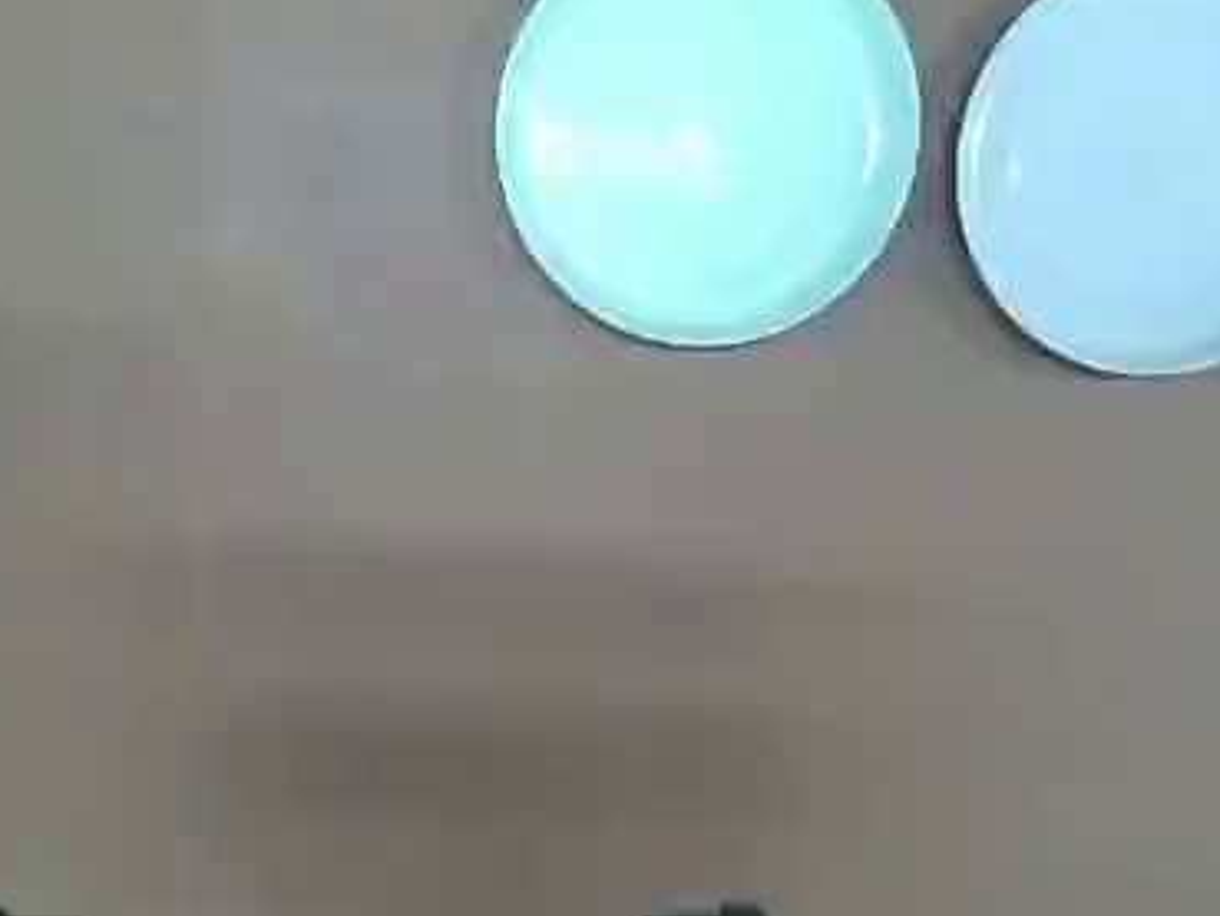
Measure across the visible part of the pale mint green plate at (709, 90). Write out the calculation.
Real size: about 18.6 cm
Opposite edges: (497, 127), (917, 127)
Size in the image = 917 - 497 = 420 px
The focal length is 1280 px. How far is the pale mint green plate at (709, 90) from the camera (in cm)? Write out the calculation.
Depth = focal length * real size / size in the image = 1280 * 18.6 / 420 = 56.7 cm
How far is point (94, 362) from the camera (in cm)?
59.1
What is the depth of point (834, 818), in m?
0.624
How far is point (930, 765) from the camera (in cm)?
62.0
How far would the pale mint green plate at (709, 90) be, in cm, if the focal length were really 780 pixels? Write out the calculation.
Depth = focal length * real size / size in the image = 780 * 18.6 / 420 = 34.5 cm
